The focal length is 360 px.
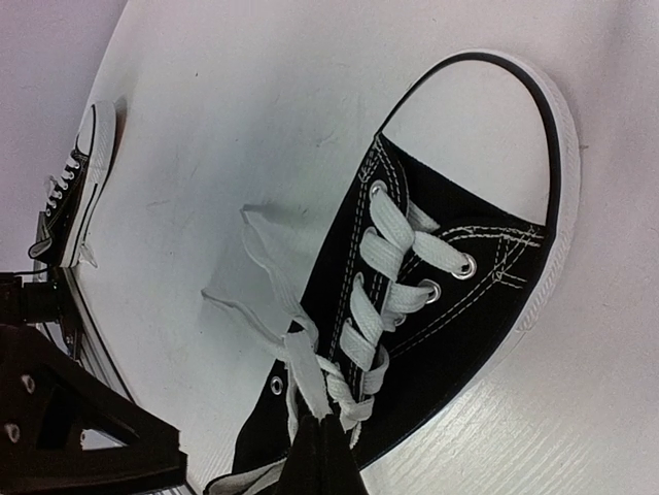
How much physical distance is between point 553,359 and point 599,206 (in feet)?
0.210

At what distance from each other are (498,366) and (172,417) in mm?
277

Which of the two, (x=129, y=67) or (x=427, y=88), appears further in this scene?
(x=129, y=67)

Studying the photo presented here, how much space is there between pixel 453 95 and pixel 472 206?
3.8 cm

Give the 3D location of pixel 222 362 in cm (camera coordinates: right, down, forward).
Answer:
(-6.9, 8.0, 23.3)

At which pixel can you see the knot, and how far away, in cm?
(306, 363), 11.7 cm

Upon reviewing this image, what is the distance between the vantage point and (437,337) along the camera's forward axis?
122mm

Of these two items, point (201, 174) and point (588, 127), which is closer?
point (588, 127)

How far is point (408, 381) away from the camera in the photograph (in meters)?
0.129

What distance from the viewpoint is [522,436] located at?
0.123m

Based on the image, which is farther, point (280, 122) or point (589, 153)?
point (280, 122)

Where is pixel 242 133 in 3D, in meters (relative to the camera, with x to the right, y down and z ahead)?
(-0.053, -0.076, 0.225)

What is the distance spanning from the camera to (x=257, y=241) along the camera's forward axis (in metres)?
0.213

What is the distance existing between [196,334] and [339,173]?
0.163 metres

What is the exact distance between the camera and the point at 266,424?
0.162m

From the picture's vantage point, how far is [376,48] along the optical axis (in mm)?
168

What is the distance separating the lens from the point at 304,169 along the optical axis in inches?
7.62

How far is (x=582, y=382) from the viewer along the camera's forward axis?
11.1cm
